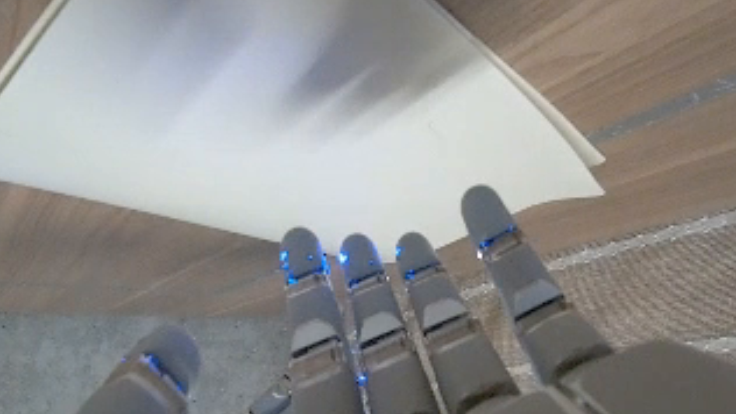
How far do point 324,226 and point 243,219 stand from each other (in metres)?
0.067

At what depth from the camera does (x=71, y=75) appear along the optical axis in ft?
0.723

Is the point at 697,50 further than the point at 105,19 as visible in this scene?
Yes

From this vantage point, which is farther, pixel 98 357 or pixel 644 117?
pixel 98 357

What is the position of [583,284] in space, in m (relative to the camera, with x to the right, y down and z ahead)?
(0.244, 0.083, 0.579)

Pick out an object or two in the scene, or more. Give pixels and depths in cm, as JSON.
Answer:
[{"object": "file", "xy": [278, 66], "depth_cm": 22.2}]

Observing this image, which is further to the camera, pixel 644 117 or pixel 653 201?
pixel 653 201

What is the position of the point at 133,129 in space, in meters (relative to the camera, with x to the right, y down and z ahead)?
(-0.113, -0.032, 0.264)

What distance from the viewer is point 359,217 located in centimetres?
42.1

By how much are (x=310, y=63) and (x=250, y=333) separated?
0.815 meters

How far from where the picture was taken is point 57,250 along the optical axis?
18.22 inches

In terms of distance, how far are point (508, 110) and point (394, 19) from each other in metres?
0.095

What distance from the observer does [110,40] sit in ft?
0.664

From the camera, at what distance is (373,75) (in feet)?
0.764

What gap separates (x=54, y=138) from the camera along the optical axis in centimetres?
26.8

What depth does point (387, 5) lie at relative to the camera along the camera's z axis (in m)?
0.193

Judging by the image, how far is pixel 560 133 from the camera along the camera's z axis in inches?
11.78

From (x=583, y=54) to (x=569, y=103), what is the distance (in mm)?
42
